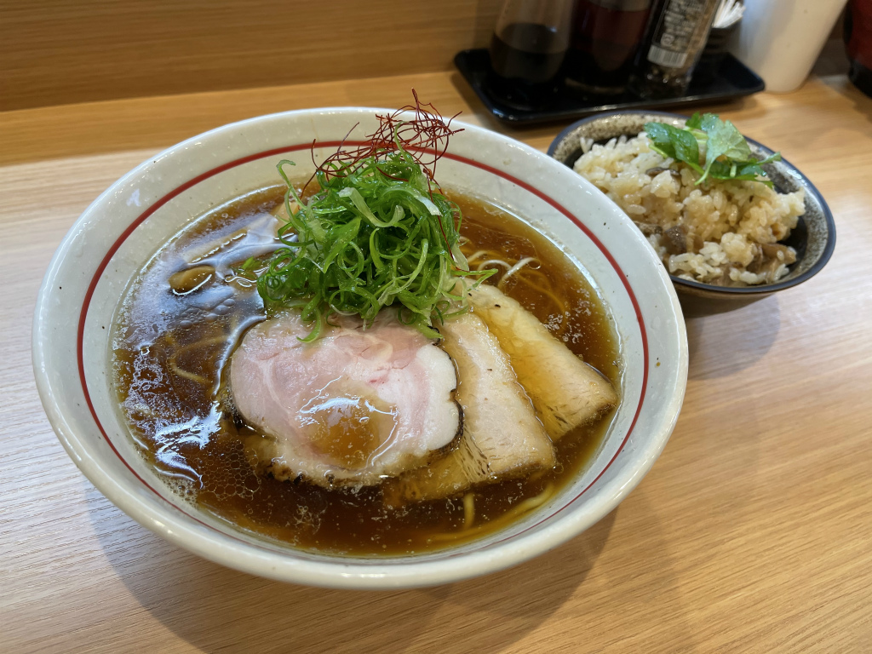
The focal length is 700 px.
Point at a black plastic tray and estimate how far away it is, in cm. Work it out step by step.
Position in the image: (593, 103)
Edge pixels: (475, 93), (763, 87)
Span in the image = √((763 − 475)² + (93 − 87)²) = 288 px
True span ≈ 15.7 cm
Distance = focal length × true span ÷ span in the image = 700 × 15.7 ÷ 288 = 38.2 cm
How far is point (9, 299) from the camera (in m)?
0.261
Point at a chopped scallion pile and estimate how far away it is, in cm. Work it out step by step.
Position in the image: (368, 243)
Edge pixels: (241, 270), (459, 223)
Span in the image = √((459 − 241)² + (270 − 223)²) = 223 px
True span ≈ 7.5 cm
Distance = focal length × true span ÷ span in the image = 700 × 7.5 ÷ 223 = 23.5 cm
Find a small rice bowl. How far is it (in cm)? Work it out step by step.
Position in the image: (697, 214)
Edge pixels: (578, 157), (794, 261)
Span in the image = √((794 − 578)² + (261 − 157)²) = 240 px
True span ≈ 9.9 cm
Distance = focal length × true span ÷ span in the image = 700 × 9.9 ÷ 240 = 28.9 cm
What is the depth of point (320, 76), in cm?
37.1
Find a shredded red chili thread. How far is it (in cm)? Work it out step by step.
Position in the image: (392, 140)
Edge pixels: (312, 162), (462, 129)
Span in the image = √((462 − 312)² + (162 − 129)²) = 154 px
True span ≈ 5.8 cm
Distance = focal length × true span ÷ span in the image = 700 × 5.8 ÷ 154 = 26.4 cm
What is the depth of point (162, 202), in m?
0.242
